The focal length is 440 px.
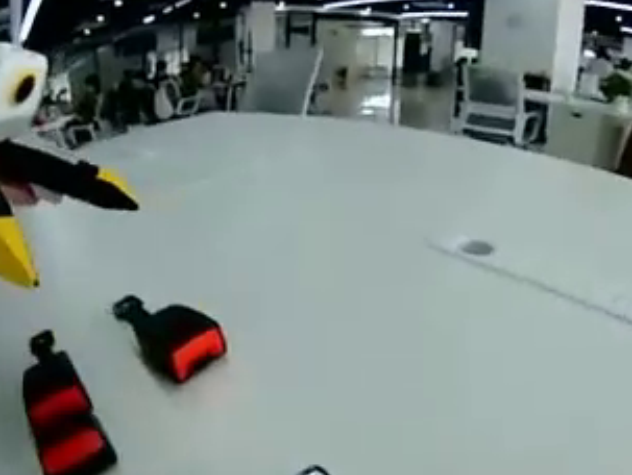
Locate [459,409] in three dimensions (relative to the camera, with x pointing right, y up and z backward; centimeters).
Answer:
(9.0, -10.9, -25.3)

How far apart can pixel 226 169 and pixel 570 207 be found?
0.63 m

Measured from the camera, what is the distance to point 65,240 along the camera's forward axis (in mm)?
603

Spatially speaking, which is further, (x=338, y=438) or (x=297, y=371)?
(x=297, y=371)

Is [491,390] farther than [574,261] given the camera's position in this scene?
No

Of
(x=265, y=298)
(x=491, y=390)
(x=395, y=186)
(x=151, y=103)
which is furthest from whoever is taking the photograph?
(x=151, y=103)

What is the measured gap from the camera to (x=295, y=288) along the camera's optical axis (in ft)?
1.35

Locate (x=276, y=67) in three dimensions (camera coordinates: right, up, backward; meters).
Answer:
(-0.187, 0.705, -1.735)

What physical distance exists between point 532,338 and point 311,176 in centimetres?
52.7

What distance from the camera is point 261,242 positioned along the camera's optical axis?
0.52 meters

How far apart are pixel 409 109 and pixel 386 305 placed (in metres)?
5.53

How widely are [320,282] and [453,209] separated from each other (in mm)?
263

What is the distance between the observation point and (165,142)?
4.167 feet

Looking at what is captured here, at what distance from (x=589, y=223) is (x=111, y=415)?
0.61m

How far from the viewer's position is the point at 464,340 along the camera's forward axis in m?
0.32

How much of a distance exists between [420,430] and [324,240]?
0.29 meters

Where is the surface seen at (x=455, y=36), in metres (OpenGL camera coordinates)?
(1.798, 2.910, -5.543)

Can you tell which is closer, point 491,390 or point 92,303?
point 491,390

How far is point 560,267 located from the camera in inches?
16.45

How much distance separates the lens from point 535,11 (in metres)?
4.28

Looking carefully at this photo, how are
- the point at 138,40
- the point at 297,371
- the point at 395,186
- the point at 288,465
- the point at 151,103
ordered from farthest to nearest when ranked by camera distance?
the point at 138,40 > the point at 151,103 > the point at 395,186 > the point at 297,371 > the point at 288,465

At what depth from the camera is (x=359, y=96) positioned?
583.3 centimetres

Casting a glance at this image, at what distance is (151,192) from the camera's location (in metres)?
0.77
